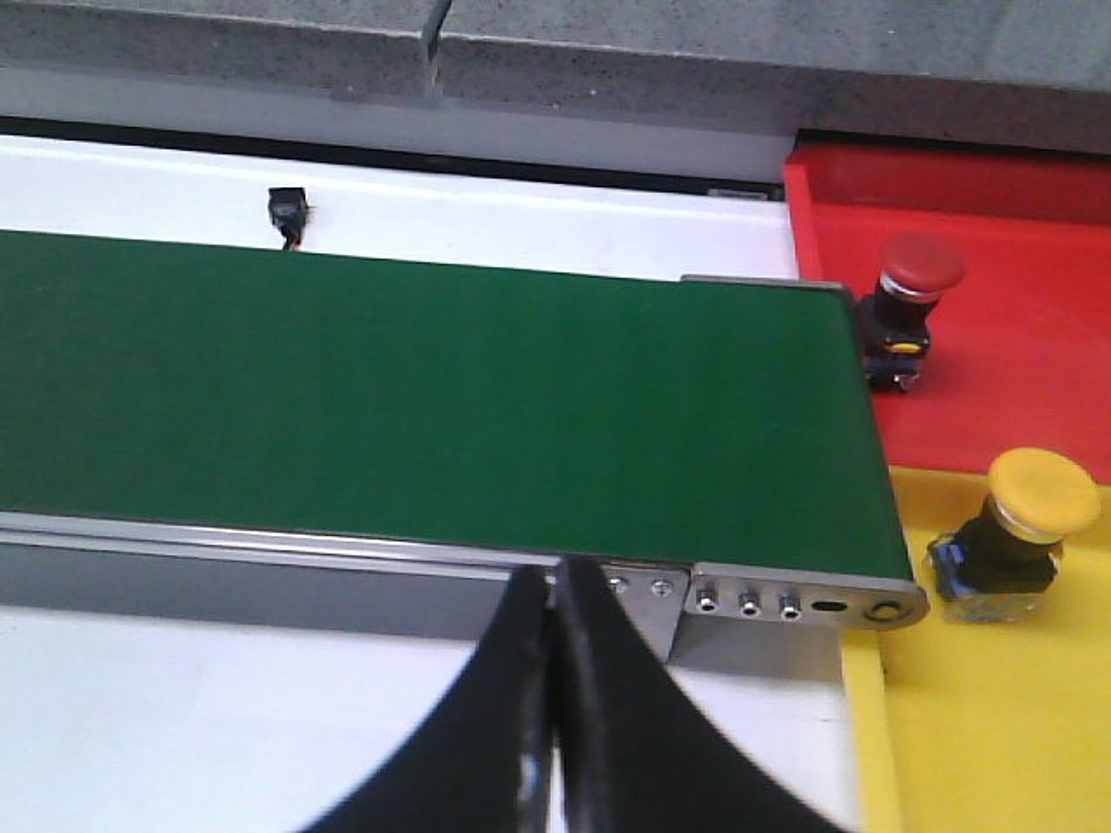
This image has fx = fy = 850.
<question>Distance of the yellow tray near [981, 721] relative to the red tray near [1016, 372]? Answer in a sentence.</question>
<answer>The Euclidean distance from the red tray near [1016, 372] to the yellow tray near [981, 721] measures 20.3 cm.</answer>
<question>How wide must the gripper open to fit around the yellow cap near [1047, 498]? Answer in a sentence.</question>
<answer>A grasp on the yellow cap near [1047, 498] requires a jaw opening of about 3.7 cm.</answer>
<question>Which one is deeper in the image, the red tray near [1016, 372] or the yellow cap near [1047, 498]? Answer in a sentence.</question>
<answer>Given the yellow cap near [1047, 498] and the red tray near [1016, 372], the farther one from the lens is the red tray.</answer>
<question>Checking: how far is the red button from my camera right now? Answer in a sentence.</question>
<answer>Along the camera's viewing axis, the red button is 39.3 cm out.</answer>
